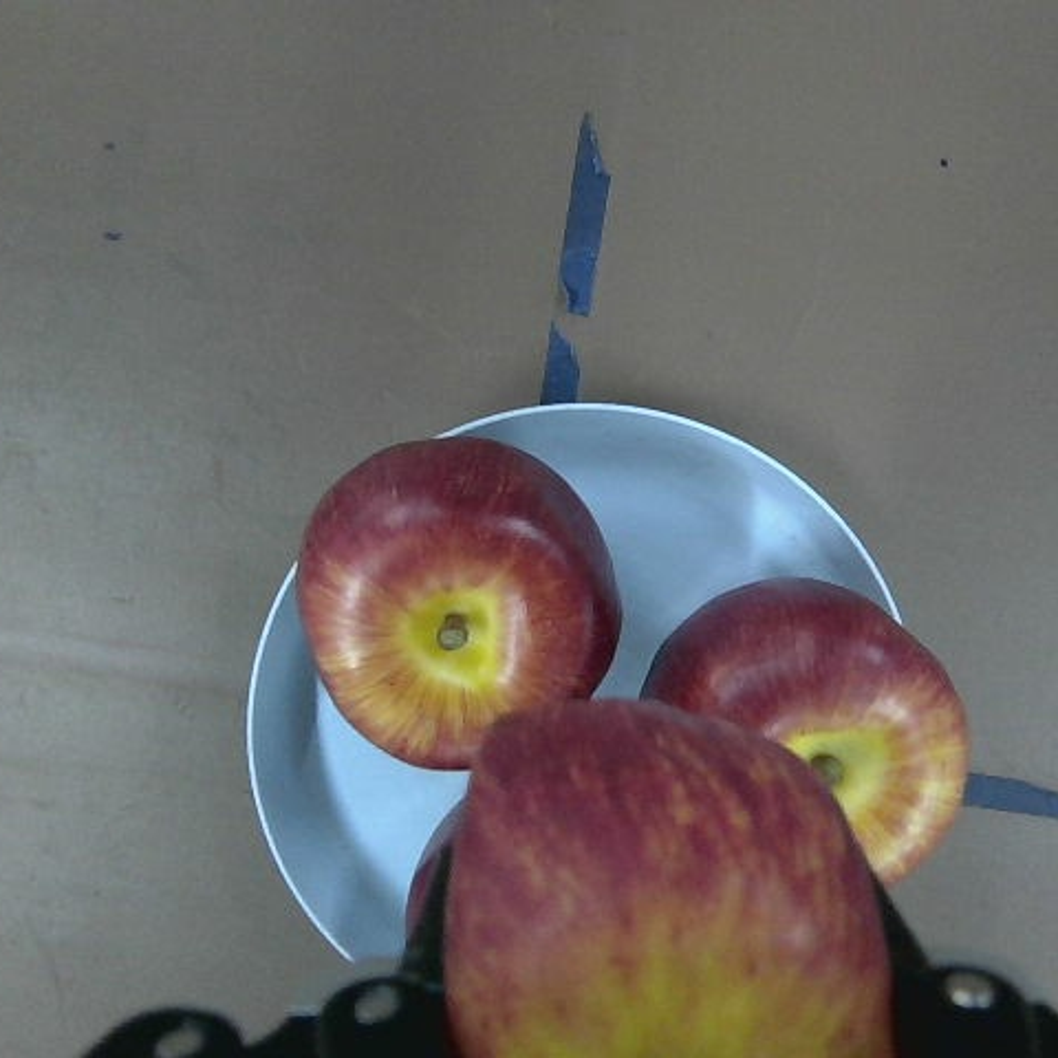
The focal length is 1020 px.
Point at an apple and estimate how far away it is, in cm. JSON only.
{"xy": [794, 660], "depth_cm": 22.4}
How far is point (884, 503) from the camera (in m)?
0.29
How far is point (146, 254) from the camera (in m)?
0.28
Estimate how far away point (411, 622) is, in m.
0.22
